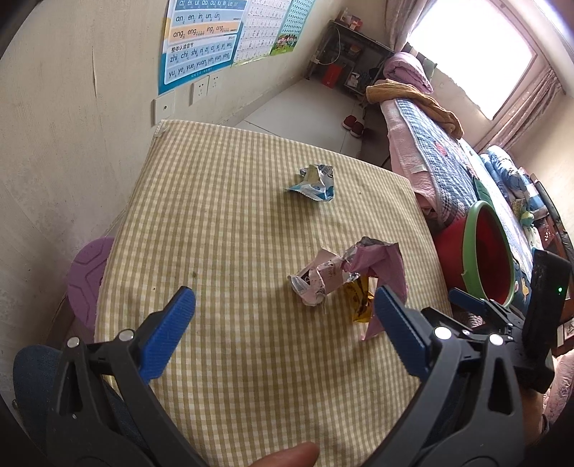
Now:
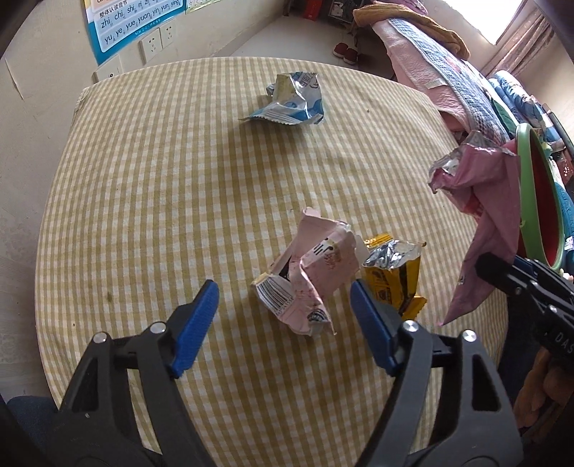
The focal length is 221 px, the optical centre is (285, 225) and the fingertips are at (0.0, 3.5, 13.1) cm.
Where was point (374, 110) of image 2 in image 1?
[364, 192]
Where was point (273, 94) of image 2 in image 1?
[304, 176]
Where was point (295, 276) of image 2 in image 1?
[313, 274]
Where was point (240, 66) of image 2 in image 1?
[283, 147]
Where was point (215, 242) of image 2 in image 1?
[268, 255]
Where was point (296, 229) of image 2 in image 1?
[311, 256]
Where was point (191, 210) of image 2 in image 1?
[255, 236]
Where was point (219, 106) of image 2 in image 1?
[271, 176]
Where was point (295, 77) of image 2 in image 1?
[319, 168]
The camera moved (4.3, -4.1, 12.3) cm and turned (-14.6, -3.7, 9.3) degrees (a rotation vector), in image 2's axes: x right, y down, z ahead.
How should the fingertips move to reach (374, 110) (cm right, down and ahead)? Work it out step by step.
Match in image 1: (364, 192)
Lens distortion: too large to triangulate
Depth ≈ 23.2 cm
Right of the camera ≈ 11.1 cm
Down from the camera ≈ -14.3 cm
Offset = (right, down, depth) - fingertips = (11.1, -14.3, 23.2) - (0.0, 3.5, 13.1) = (11.1, -17.8, 10.1) cm
Is that point where the fingertips would close? no
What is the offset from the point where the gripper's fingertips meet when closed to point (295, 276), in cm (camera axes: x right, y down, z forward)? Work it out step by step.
Match in image 1: (313, 274)
Lens distortion: small
Without the rotation = (313, 274) rotated by (14.6, 3.7, -9.3) degrees = (330, 211)
Parallax in y = 211 - 276 = -65 px
Pixels from centre = 211 - 225 = -14 px
Depth = (focal length · move down - pixels from centre · move ahead) / parallax = (221 · (-4.1) - (-14) · 12.3) / (-65) = (-906.1 - (-172.2)) / (-65) = -733.9 / (-65) = 11.3 cm
Right of the camera = (x - centre x) · depth / focal length = (295 - 285) · 11.3 / 221 = 0.5 cm
Down from the camera = (y - centre y) · depth / focal length = (276 - 225) · 11.3 / 221 = 2.6 cm
Offset = (right, down, depth) - fingertips = (0.5, 2.6, 11.3) - (0.0, 3.5, 13.1) = (0.5, -0.9, -1.8) cm
Is that point where the fingertips would close? maybe
